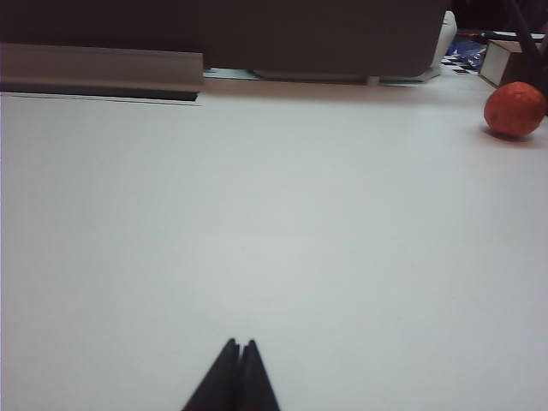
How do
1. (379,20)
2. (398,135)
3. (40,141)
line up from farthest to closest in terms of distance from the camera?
(379,20)
(398,135)
(40,141)

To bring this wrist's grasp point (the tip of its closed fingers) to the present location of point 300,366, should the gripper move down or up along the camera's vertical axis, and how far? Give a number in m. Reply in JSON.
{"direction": "down", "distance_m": 0.066}

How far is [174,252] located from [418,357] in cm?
20.4

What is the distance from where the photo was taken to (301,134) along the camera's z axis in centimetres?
55.5

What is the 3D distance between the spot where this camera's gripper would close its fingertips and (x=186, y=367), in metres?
0.168

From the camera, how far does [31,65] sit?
27.70 inches

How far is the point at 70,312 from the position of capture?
0.896 ft

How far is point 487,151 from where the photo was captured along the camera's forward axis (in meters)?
0.543

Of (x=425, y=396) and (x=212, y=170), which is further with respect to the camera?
(x=212, y=170)

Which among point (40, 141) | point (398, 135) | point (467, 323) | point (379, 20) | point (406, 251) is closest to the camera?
point (467, 323)

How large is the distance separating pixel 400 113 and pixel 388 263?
39.0 cm

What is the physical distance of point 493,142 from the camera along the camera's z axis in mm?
568

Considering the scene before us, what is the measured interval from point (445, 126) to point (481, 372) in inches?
17.61

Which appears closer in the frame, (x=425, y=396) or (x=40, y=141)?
(x=425, y=396)

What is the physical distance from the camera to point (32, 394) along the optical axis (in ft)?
0.731

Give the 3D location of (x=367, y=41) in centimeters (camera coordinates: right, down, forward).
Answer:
(16.0, -29.3, 70.5)

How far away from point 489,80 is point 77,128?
813 millimetres

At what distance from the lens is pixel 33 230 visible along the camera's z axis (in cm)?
34.5

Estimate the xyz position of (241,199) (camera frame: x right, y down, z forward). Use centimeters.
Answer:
(-3.9, -0.5, 40.6)

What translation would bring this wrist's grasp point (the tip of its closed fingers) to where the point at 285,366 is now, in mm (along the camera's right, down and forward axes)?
(13, 66, 151)

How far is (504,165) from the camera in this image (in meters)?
0.507

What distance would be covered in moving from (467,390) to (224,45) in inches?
25.71

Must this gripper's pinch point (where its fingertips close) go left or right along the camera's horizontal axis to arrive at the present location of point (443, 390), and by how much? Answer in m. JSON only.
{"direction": "right", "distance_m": 0.110}

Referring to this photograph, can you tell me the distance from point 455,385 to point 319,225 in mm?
176

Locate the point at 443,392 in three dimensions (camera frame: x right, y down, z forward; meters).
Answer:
(0.100, 0.115, 0.239)

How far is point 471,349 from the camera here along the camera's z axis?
26.6cm

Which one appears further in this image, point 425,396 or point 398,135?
point 398,135
